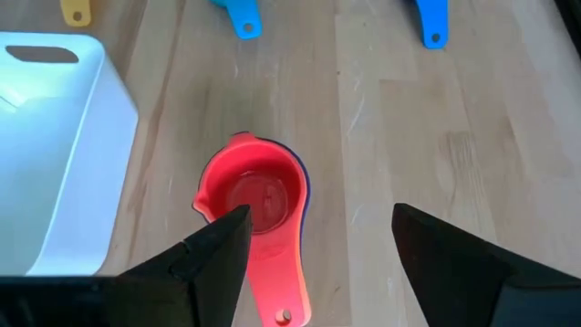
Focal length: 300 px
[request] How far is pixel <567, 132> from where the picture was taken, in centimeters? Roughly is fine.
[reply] 31
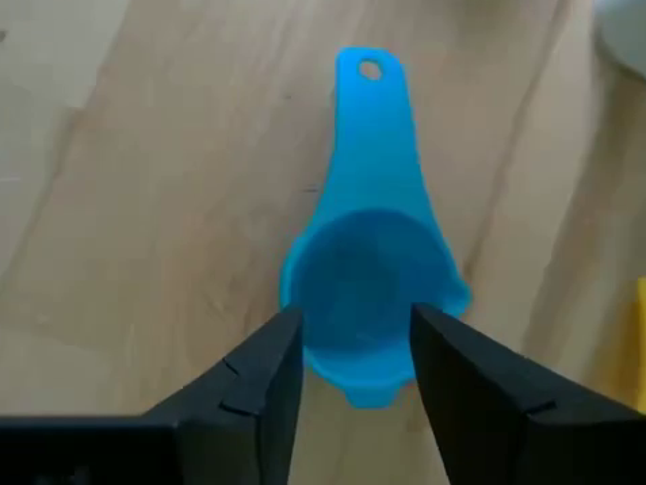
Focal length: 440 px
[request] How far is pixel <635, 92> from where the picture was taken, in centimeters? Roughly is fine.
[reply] 25
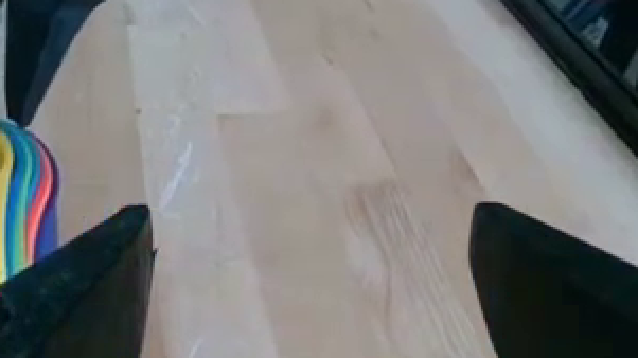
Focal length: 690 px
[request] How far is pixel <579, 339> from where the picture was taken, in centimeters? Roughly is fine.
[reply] 8
